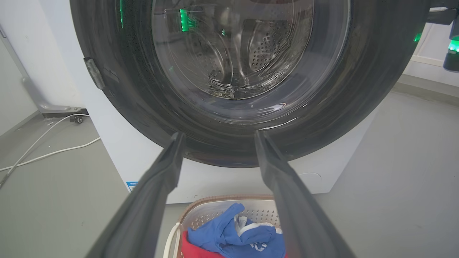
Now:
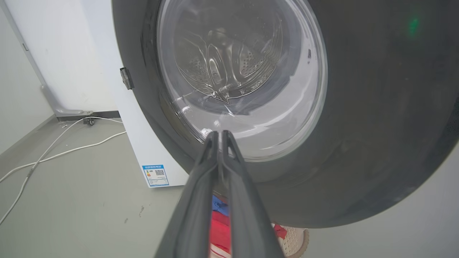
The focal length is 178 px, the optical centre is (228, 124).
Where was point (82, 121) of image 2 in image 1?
[69, 118]
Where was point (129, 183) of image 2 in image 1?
[114, 196]
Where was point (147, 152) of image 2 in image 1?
[131, 165]
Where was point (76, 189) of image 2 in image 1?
[53, 201]
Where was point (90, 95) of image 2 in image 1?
[77, 89]
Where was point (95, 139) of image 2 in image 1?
[81, 140]
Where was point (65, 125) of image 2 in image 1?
[50, 123]
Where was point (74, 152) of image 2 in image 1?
[56, 154]
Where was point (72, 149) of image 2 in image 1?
[54, 151]
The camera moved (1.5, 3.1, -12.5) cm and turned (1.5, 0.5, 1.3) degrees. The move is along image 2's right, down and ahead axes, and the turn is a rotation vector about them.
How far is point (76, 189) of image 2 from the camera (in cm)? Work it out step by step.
In image 1: (53, 201)
Lens distortion: too large to triangulate
Estimated depth ≈ 66.9 cm
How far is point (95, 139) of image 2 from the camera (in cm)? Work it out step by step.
In image 1: (81, 140)
Lens distortion: small
Without the rotation = (81, 140) rotated by (-1.5, -0.5, -1.3) degrees = (78, 148)
Disparity in x = 78 - 95 = -17 px
Pixels from centre = 78 - 228 = -150 px
Depth = (focal length × move right - pixels from centre × move ahead) / disparity = (178 × 1.5 - (-150) × (-12.5)) / (-17) = (267 - 1875) / (-17) = -1608 / (-17) = 94.6 cm
